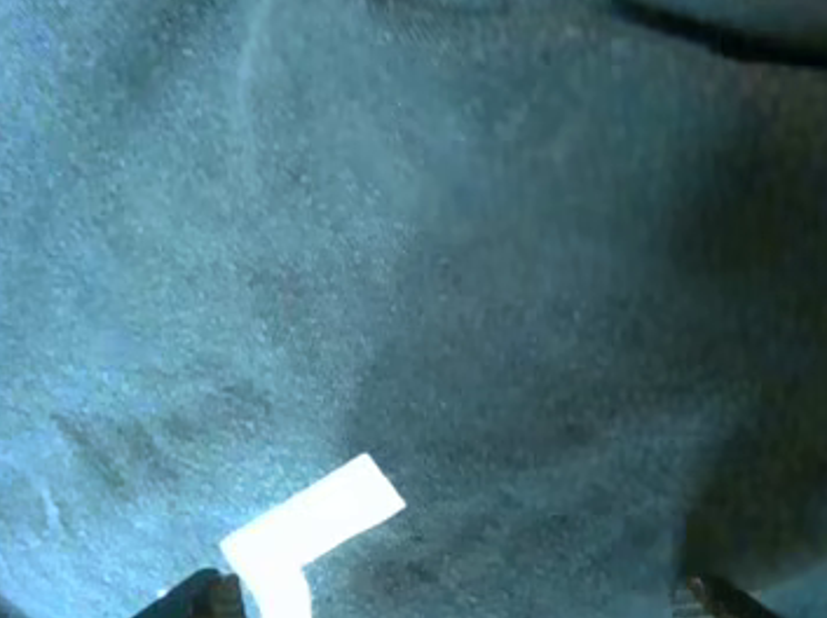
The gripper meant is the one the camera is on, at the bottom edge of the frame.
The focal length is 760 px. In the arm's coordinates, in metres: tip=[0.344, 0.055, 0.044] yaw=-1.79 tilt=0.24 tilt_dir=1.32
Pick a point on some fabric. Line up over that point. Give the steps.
Fabric: pixel (530, 221)
Where the gripper would land: (495, 491)
Gap right in the picture ≈ 0.003 m
Gap up in the picture ≈ 0.041 m
Picture right, in the arm's axes = (cos(yaw), sin(yaw)) = (cos(-1.79), sin(-1.79)) = (-0.217, -0.976)
Picture up, in the arm's axes = (-sin(yaw), cos(yaw)) = (0.976, -0.217)
Move = gap right × picture right + gap up × picture up = 0.003 × (-0.217, -0.976) + 0.041 × (0.976, -0.217) = (0.039, -0.012) m
Target = tip + move = (0.344, 0.055) + (0.039, -0.012) = (0.383, 0.043) m
Distance to move = √(0.039² + (-0.012)²) = 0.041 m
Lined up to begin with (within 0.02 m)? 0.041 ≥ 0.02, so no
